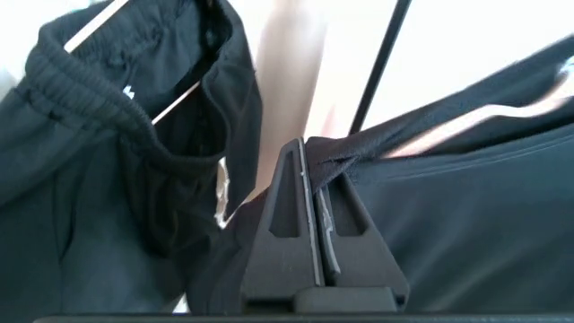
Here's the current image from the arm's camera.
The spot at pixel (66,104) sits 18.0cm from the camera.
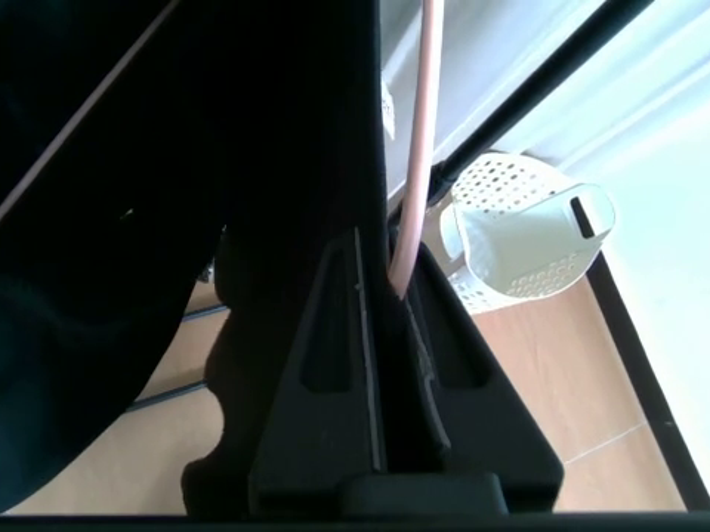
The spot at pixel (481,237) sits 150.7cm from the camera.
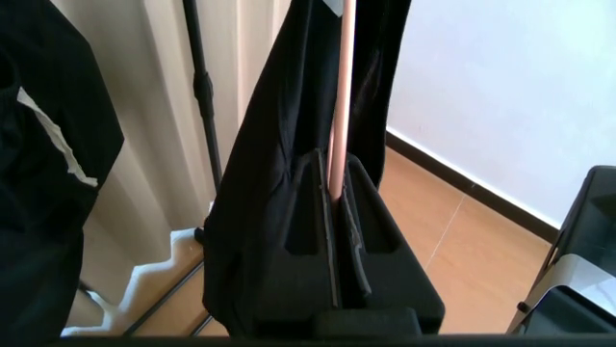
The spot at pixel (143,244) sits 106.5cm from the camera.
